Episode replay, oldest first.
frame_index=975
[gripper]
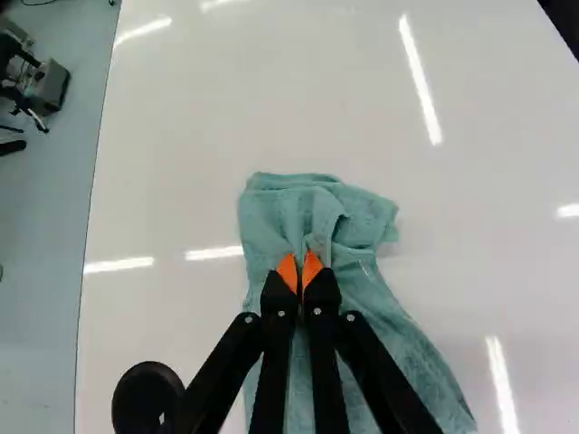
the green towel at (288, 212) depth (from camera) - 19 centimeters
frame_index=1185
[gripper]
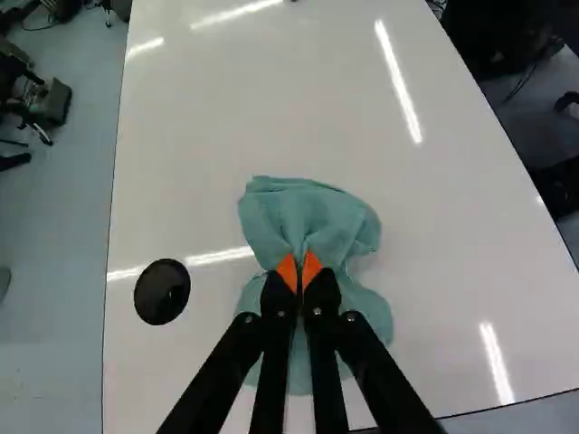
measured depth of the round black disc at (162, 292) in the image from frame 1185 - 28 centimeters
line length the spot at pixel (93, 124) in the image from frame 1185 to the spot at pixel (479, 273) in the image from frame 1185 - 232 centimeters
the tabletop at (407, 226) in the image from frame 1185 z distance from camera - 25 centimeters
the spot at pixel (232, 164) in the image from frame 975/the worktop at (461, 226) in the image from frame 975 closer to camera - The worktop at (461, 226) in the image from frame 975
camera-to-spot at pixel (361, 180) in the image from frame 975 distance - 21 centimeters
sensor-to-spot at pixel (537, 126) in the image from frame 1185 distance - 103 centimeters
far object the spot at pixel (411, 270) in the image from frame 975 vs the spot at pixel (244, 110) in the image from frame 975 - The spot at pixel (244, 110) in the image from frame 975
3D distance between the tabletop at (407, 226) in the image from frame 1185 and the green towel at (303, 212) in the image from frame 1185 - 14 centimeters
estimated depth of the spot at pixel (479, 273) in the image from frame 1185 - 23 centimeters
